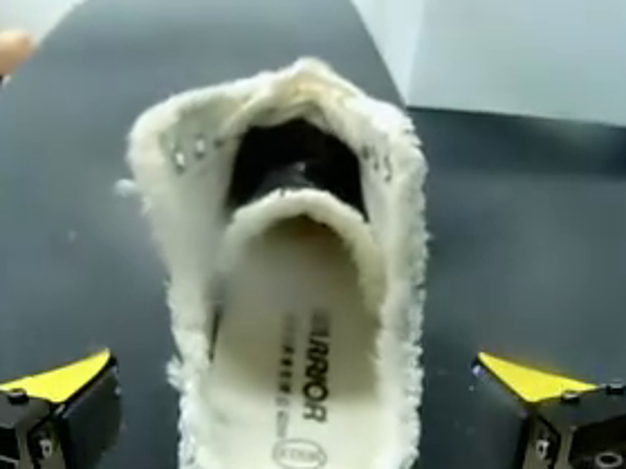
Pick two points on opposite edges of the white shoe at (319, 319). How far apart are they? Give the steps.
Actual size ≈ 7.2 cm
Edges: (175, 342), (421, 303)
Size in the image = √((421 − 175)² + (342 − 303)²) = 249 px
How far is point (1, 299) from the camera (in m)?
0.202
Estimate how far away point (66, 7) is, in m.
1.406
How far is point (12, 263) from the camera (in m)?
0.221
